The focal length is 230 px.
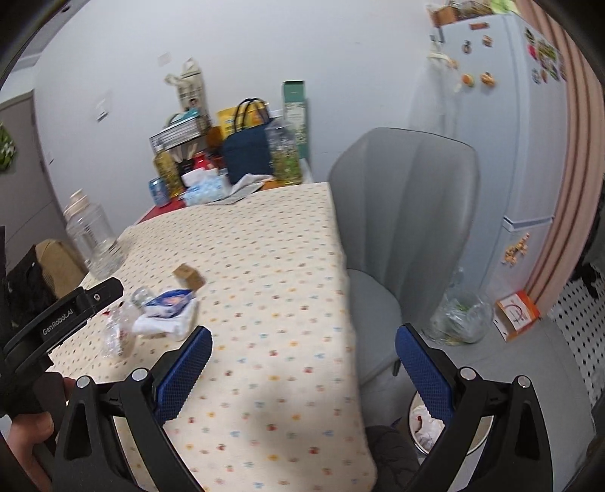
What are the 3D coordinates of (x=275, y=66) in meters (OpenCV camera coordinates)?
(-0.117, -0.840, 0.752)

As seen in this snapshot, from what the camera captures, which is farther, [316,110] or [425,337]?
[425,337]

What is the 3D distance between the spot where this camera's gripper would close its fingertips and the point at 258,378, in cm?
14.1

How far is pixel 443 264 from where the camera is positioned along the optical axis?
41.0cm

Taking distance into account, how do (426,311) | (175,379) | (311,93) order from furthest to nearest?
(311,93) → (426,311) → (175,379)

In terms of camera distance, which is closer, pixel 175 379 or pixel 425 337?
pixel 175 379

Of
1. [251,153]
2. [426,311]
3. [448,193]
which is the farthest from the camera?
[251,153]

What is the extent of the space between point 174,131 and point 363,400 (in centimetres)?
138.7

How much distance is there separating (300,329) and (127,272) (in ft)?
1.449

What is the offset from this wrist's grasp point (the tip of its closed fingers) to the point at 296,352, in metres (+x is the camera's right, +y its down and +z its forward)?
(-0.008, 0.068, 0.117)

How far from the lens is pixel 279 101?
2.804 feet

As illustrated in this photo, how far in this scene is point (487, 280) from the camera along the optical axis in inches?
32.09

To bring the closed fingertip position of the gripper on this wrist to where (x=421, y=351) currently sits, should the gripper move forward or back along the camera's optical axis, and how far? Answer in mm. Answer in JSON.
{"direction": "back", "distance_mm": 48}

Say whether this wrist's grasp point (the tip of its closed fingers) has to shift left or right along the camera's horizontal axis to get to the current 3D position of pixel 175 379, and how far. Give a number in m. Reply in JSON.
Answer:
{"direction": "left", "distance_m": 0.048}

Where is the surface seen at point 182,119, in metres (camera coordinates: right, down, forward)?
(-0.520, -0.611, 0.778)

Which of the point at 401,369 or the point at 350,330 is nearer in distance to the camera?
the point at 350,330

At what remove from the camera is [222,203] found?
0.627 metres

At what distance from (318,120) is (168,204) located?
2.408 ft

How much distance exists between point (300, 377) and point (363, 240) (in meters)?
0.570

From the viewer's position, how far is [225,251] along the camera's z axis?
43.2 cm

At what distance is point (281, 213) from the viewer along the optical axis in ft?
1.711

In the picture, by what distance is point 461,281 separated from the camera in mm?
1008

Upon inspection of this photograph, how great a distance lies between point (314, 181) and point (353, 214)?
0.476 meters

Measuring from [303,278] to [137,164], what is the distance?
120.8cm

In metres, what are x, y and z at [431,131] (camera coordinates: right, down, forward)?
(0.630, -0.626, 0.879)

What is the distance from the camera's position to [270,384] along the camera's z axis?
0.217 m

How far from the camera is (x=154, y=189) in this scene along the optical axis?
71.4 centimetres
